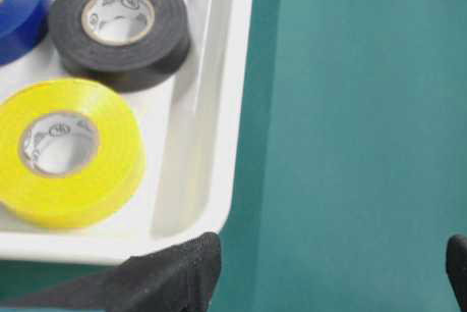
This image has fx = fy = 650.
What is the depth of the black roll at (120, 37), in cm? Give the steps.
Physical size ≈ 7.0 cm
Edges: (52, 37), (189, 37)
Apparent size = 189 - 52 = 137 px
Distance from the camera = focal length · physical size / apparent size = 650 · 7.0 / 137 = 33.2 cm
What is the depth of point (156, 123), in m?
0.338
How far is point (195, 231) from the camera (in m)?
0.270
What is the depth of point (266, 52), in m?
0.363
